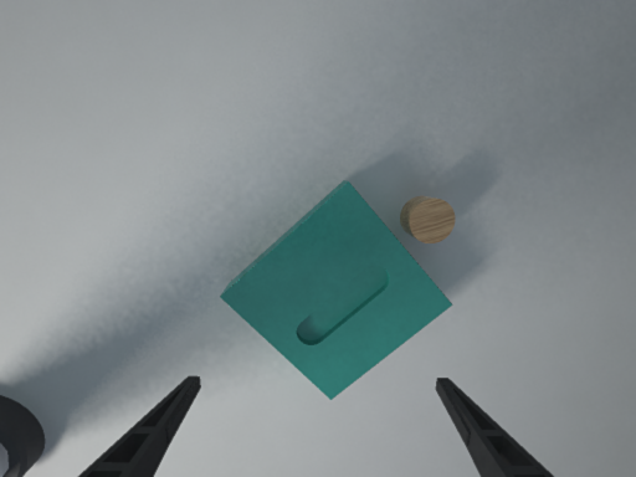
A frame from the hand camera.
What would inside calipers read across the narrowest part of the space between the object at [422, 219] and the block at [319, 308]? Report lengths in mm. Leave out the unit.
11

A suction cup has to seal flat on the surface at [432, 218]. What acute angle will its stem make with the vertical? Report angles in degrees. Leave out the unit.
0

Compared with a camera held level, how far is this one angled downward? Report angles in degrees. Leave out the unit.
77

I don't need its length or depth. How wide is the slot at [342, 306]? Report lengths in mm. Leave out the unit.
23

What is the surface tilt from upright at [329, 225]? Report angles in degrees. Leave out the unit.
90

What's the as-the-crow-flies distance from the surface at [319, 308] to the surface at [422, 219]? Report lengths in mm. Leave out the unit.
102

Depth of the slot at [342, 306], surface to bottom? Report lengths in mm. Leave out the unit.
7

